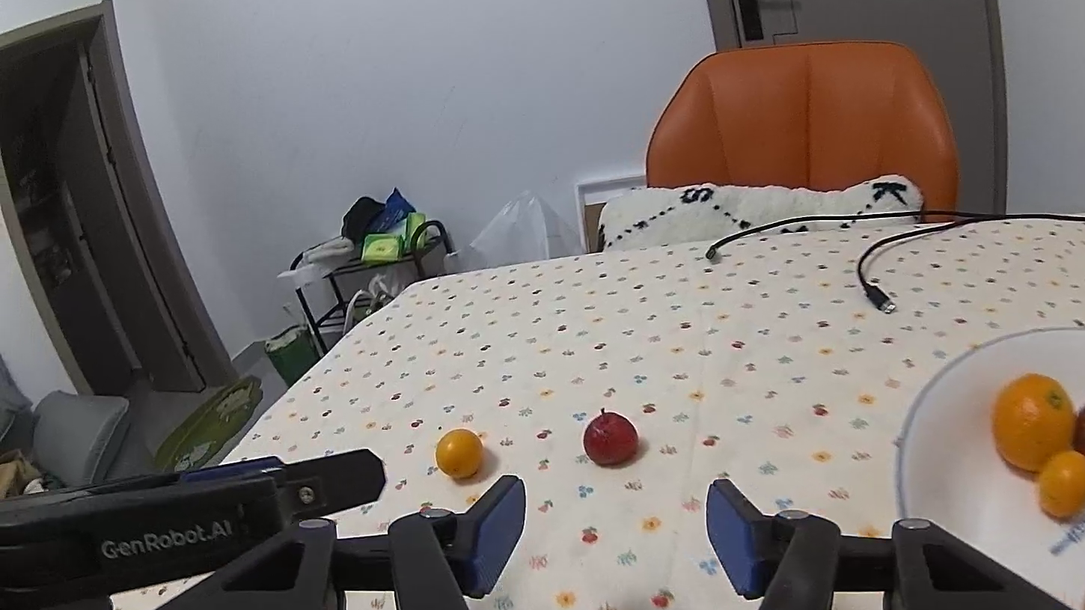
> nearer the camera? the white plate located at (954,480) or the small dark-red round fruit located at (608,440)
the white plate
> gripper aperture needed for the small dark-red round fruit located at (608,440) in cm?
2.5 centimeters
